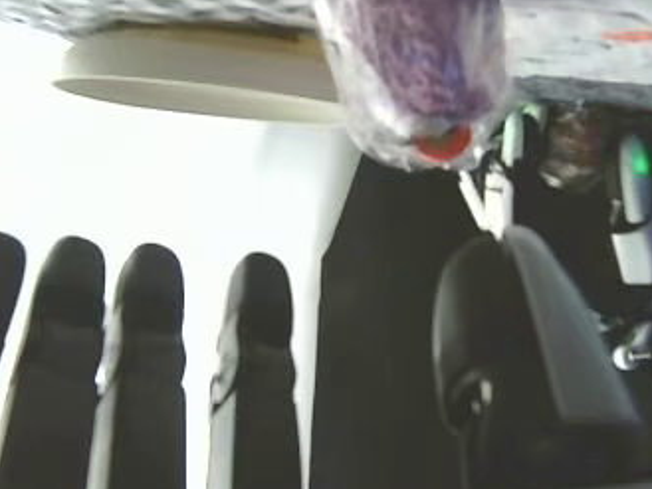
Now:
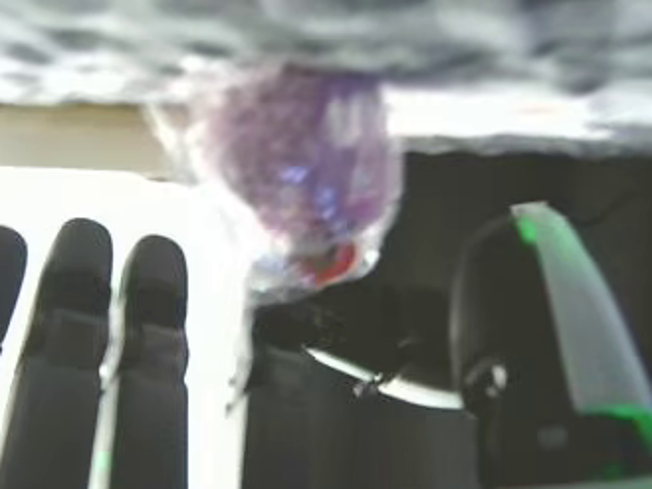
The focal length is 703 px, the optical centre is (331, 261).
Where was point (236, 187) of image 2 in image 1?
[373, 60]
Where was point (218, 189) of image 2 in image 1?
[359, 59]
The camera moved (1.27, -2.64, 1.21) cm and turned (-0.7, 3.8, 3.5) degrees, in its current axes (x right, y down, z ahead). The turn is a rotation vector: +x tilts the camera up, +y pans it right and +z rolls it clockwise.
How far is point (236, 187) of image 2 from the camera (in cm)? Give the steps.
Match in image 1: (373, 60)
Lens distortion: small
Corrected for the turn = (373, 60) rotated by (0.7, -3.8, -3.5) degrees = (314, 50)
Shift in y = 50 - 187 = -137 px
Pixels from centre = 50 - 261 = -211 px
Depth = (focal length * move down - pixels from centre * move ahead) / shift = (703 * (-2.64) - (-211) * 1.21) / (-137) = (-1855.92 - (-255.31)) / (-137) = -1600.61 / (-137) = 11.7 cm
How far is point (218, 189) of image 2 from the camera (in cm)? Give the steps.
Match in image 1: (359, 59)
Lens distortion: small
Corrected for the turn = (359, 59) rotated by (0.7, -3.8, -3.5) degrees = (300, 50)
Shift in y = 50 - 189 = -139 px
Pixels from centre = 50 - 261 = -211 px
Depth = (focal length * move down - pixels from centre * move ahead) / shift = (703 * (-2.64) - (-211) * 1.21) / (-139) = (-1855.92 - (-255.31)) / (-139) = -1600.61 / (-139) = 11.5 cm
